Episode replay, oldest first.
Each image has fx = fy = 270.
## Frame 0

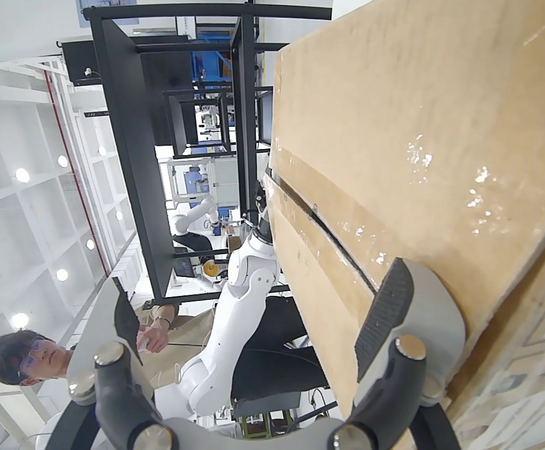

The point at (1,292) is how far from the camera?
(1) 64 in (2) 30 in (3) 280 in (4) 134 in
(4)
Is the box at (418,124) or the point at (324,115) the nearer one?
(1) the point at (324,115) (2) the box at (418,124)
(2)
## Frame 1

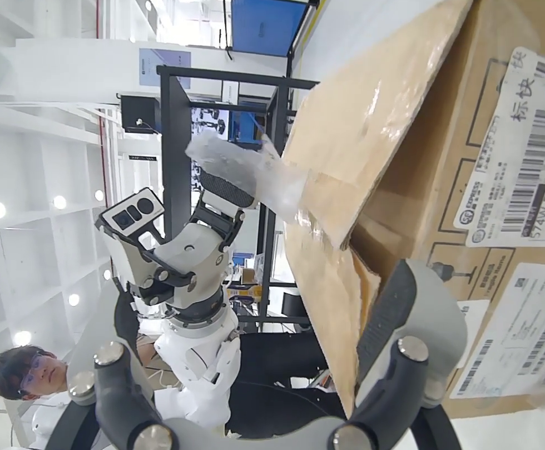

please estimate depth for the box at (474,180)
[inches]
5 in
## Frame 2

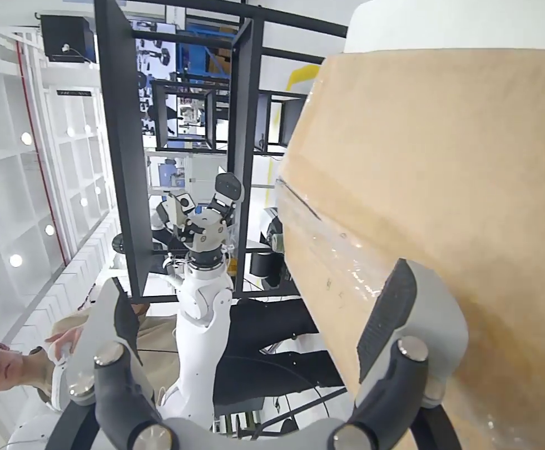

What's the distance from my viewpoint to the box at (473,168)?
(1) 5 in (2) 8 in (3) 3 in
(1)
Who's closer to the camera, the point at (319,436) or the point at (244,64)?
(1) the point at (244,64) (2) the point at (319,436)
(2)
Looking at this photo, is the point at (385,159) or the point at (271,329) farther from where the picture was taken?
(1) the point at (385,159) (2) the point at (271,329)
(2)
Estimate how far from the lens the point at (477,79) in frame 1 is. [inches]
4 in
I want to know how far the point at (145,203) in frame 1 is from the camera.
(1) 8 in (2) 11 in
(2)
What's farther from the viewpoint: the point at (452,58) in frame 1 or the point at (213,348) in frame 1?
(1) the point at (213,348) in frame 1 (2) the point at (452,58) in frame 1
(1)
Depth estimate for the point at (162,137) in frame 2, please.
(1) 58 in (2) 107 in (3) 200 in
(1)
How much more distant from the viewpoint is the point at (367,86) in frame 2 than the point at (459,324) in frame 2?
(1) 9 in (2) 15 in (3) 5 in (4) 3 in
(3)
